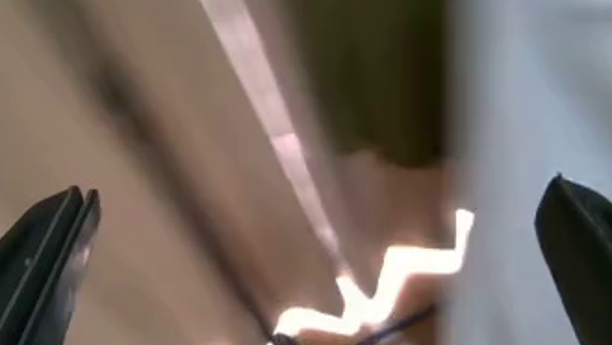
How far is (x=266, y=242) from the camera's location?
42.77 inches

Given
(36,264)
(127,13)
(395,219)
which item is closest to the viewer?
(36,264)

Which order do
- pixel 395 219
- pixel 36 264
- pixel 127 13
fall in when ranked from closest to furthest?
1. pixel 36 264
2. pixel 127 13
3. pixel 395 219

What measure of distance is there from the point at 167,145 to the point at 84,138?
4.80 inches

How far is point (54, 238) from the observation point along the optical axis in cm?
13.4

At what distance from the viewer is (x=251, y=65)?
82.9 cm

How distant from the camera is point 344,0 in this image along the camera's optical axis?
30.45 inches

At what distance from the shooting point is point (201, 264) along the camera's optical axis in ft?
3.465

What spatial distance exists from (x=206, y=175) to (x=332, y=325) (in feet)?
1.700

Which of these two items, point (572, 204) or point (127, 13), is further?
point (127, 13)

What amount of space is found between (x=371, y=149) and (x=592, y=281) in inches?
34.02

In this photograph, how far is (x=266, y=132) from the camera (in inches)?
36.05

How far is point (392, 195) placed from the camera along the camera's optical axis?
1.100 m

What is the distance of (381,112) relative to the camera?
2.896 ft

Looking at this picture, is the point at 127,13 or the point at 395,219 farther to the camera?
the point at 395,219

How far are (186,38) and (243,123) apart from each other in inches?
6.33

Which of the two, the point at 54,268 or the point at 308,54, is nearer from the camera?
the point at 54,268

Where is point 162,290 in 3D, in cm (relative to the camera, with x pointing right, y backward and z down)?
(-26.4, -107.3, 21.4)

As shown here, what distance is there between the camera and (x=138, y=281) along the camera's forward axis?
1.032m

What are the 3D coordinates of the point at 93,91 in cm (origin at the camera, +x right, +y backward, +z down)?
(-27.3, -76.8, -10.3)

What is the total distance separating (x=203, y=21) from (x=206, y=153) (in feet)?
0.709

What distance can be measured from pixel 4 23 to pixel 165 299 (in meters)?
0.585

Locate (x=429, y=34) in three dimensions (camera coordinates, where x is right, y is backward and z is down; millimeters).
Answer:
(146, -755, -165)
